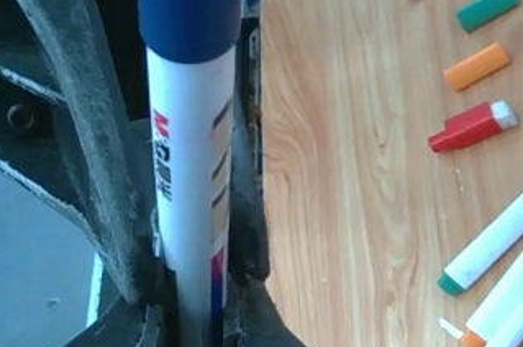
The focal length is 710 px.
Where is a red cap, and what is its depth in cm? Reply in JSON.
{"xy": [487, 120], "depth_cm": 32.8}
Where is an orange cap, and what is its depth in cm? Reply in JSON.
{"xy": [487, 59], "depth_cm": 34.8}
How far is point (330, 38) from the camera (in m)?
0.442
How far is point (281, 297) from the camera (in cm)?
38.1
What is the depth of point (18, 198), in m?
0.610
